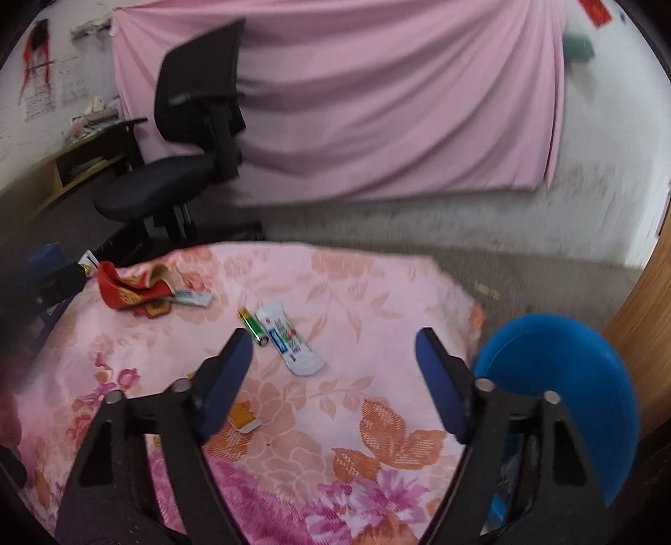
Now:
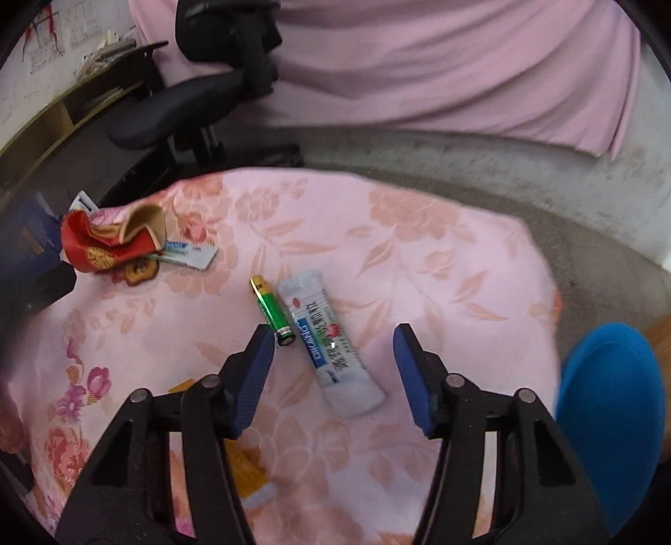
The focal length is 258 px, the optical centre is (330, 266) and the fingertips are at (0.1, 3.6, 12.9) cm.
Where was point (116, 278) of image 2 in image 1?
[137, 313]
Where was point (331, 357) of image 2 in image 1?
[291, 347]
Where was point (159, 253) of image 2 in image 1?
[173, 295]
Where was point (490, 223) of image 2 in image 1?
[396, 263]
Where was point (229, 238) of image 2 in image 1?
[221, 287]
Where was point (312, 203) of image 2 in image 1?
[274, 263]
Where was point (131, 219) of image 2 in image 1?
[152, 272]
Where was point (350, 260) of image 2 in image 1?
[300, 294]
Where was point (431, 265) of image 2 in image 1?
[351, 293]
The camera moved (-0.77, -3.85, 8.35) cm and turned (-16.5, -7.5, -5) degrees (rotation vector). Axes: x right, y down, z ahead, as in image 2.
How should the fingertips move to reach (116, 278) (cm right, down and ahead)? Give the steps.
In image 1: (137, 313)
Lens distortion: large, but it has little effect on this depth
With the camera's turn undone = (137, 313) rotated by (16.5, 7.5, 5) degrees = (186, 223)
Parallax in x = 186 - 116 = 70 px
Pixels from centre = 186 - 330 = -144 px
Depth = (focal length * move right - pixels from centre * move ahead) / parallax = (258 * (-0.77) - (-144) * 8.35) / 70 = (-198.66 - (-1202.4)) / 70 = 1003.74 / 70 = 14.3 cm
Right of the camera: about -16.0 cm
Down from the camera: about 0.9 cm
Offset = (right, down, depth) - fingertips = (-16.0, 0.9, 14.3) - (0.1, 3.6, 12.9) = (-16.1, -2.7, 1.4) cm
Is that point where the fingertips would close? no
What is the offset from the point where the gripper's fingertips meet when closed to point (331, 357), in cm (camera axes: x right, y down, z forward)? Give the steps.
In image 1: (291, 347)
Lens distortion: small
With the camera's turn undone = (291, 347) rotated by (16.5, 7.5, 5) degrees = (323, 268)
Parallax in y = 268 - 357 = -89 px
Pixels from centre = 268 - 266 = 2 px
Depth = (focal length * move down - pixels from centre * move ahead) / parallax = (258 * (-3.85) - 2 * 8.35) / (-89) = (-993.3 - 16.7) / (-89) = -1010 / (-89) = 11.3 cm
Right of the camera: about 0.0 cm
Down from the camera: about 4.2 cm
Offset = (right, down, depth) - fingertips = (0.0, 4.2, 11.3) - (0.1, 3.6, 12.9) = (-0.1, 0.6, -1.6) cm
Is that point where the fingertips would close? yes
